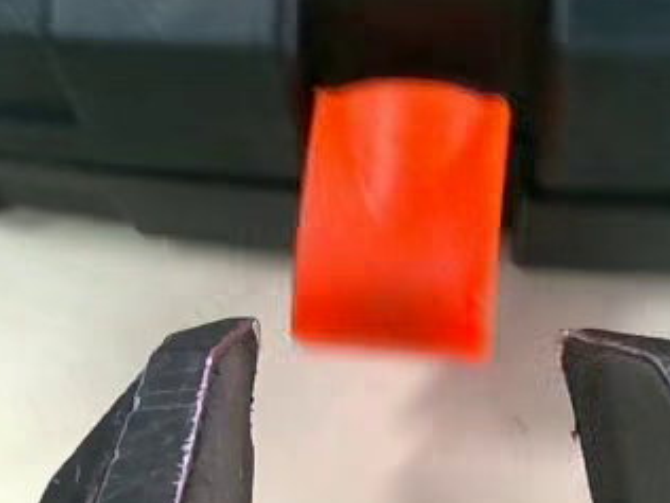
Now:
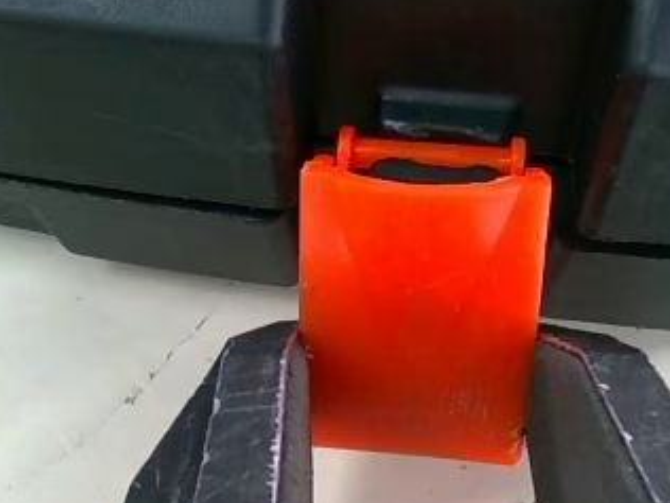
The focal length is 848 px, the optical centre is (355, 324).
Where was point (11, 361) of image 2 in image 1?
[99, 325]
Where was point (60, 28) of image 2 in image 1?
[133, 46]
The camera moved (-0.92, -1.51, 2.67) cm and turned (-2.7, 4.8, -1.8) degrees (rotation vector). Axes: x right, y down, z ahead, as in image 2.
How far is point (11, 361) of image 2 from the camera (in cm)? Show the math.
Same point in image 1: (99, 325)
Lens distortion: small
Without the rotation = (99, 325) rotated by (2.7, -4.8, 1.8) degrees = (20, 275)
Disparity in y = 275 - 361 = -86 px
Pixels from centre = 275 - 324 = -49 px
Depth = (focal length * move down - pixels from centre * move ahead) / disparity = (848 * (-1.51) - (-49) * 2.67) / (-86) = (-1280.48 - (-130.83)) / (-86) = -1149.65 / (-86) = 13.4 cm
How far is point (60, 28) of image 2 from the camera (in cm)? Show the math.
Same point in image 1: (133, 46)
Lens distortion: small
Without the rotation = (133, 46) rotated by (2.7, -4.8, 1.8) degrees = (61, -15)
Disparity in y = -15 - 28 = -43 px
Pixels from centre = -15 - 324 = -339 px
Depth = (focal length * move down - pixels from centre * move ahead) / disparity = (848 * (-1.51) - (-339) * 2.67) / (-43) = (-1280.48 - (-905.13)) / (-43) = -375.35 / (-43) = 8.7 cm
